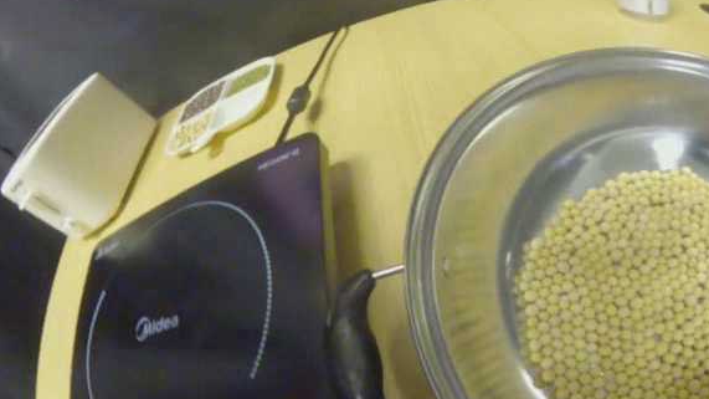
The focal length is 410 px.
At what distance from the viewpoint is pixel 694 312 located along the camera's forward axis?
14.6cm

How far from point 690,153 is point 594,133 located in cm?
7.0

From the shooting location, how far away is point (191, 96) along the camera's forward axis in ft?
1.908

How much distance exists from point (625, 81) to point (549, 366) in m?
0.189

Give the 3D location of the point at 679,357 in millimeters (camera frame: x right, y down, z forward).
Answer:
(164, 81, 136)

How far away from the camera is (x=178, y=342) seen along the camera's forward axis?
212mm

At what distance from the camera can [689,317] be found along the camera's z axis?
5.76 inches

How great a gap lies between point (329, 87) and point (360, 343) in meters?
0.343

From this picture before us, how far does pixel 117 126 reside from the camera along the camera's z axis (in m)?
0.480

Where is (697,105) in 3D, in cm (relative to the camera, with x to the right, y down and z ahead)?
(19.8, -8.3, 17.1)

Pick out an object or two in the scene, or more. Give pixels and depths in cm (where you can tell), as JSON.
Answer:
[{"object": "induction cooktop", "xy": [180, 330], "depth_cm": 21.7}, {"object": "pot", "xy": [478, 379]}, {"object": "table", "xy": [366, 93], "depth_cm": 38.9}]

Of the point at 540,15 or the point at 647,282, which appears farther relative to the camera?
the point at 540,15

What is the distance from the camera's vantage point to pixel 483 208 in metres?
0.198

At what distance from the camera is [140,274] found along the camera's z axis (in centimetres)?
27.0

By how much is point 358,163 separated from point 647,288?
0.234m

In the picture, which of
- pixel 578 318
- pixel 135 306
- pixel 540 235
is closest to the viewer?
pixel 578 318

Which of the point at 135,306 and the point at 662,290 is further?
the point at 135,306

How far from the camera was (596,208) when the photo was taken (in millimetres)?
208
